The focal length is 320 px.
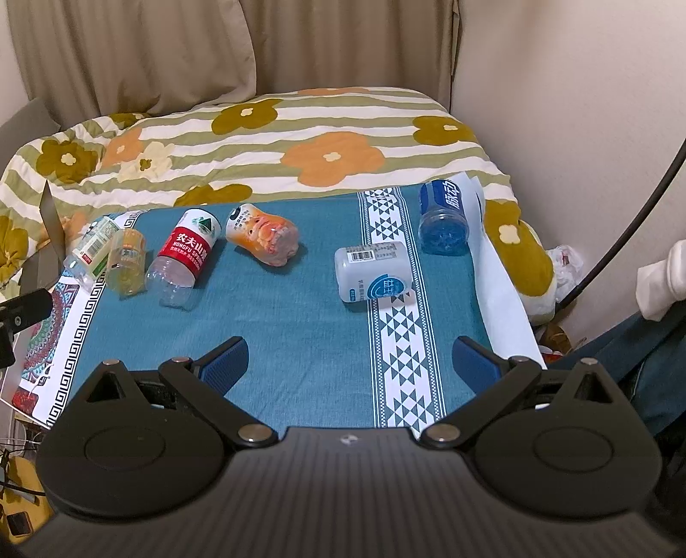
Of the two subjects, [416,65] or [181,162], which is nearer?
[181,162]

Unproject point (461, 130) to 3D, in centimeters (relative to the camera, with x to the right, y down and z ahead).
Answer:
(38.1, -44.5, 95.6)

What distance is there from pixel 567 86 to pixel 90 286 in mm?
1122

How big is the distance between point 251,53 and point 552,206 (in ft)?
3.995

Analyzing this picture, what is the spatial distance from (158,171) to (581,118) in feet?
4.171

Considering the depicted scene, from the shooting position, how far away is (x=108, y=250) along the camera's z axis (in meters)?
0.381

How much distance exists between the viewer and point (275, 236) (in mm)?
358

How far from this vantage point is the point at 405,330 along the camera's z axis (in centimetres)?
33.8

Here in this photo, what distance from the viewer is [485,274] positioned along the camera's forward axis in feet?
1.064

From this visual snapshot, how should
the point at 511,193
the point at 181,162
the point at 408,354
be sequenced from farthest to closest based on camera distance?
the point at 181,162 → the point at 511,193 → the point at 408,354

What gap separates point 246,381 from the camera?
30.3cm

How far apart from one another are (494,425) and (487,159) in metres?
0.907

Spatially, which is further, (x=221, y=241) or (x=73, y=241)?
(x=73, y=241)

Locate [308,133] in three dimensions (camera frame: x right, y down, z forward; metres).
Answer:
(-0.127, -0.415, 0.961)

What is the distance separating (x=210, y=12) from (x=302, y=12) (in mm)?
392

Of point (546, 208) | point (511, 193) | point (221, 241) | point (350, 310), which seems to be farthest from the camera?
point (546, 208)

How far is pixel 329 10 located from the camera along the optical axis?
1053 millimetres

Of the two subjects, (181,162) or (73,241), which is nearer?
(73,241)

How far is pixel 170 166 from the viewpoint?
0.924m

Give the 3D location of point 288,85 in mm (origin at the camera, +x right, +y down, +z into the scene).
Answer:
(-276, -833, 1313)

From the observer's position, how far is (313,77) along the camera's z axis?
4.295 feet

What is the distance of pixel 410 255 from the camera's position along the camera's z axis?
1.334 feet

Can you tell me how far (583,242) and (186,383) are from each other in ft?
2.927
